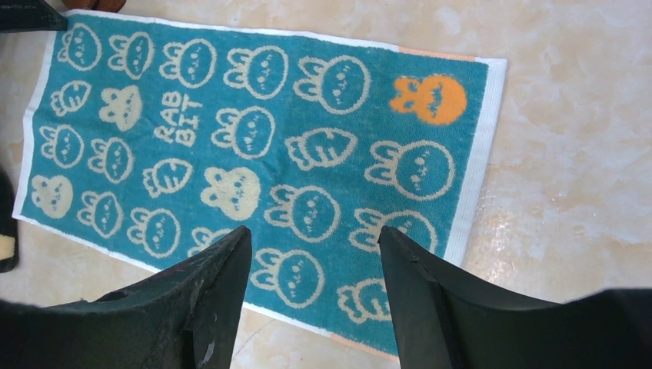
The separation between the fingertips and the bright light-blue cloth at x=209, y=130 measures 22 centimetres.
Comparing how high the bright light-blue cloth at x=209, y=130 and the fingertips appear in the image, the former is higher.
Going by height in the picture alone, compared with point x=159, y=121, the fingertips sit lower.
